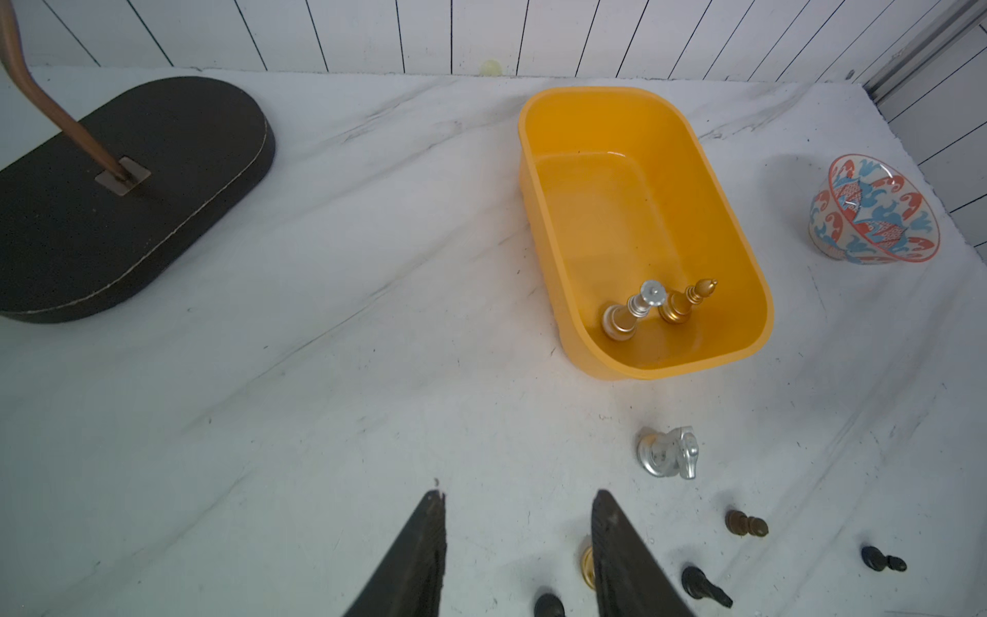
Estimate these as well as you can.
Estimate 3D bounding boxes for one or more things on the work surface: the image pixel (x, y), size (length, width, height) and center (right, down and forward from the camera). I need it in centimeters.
- brown chess pawn: [737, 523], [1.4, 1.2, 2.5], [18.0, 14.5, 24.3] cm

